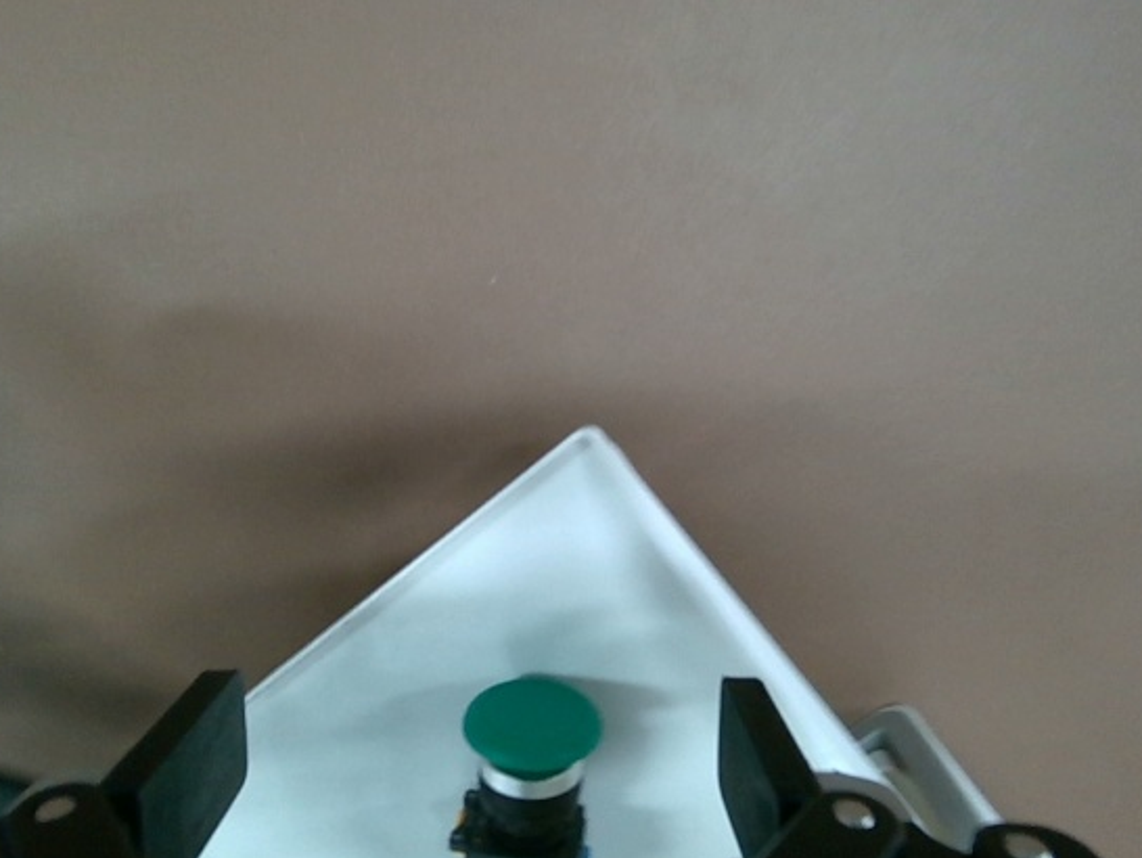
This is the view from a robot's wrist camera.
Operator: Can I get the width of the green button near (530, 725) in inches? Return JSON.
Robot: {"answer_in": 1.3}
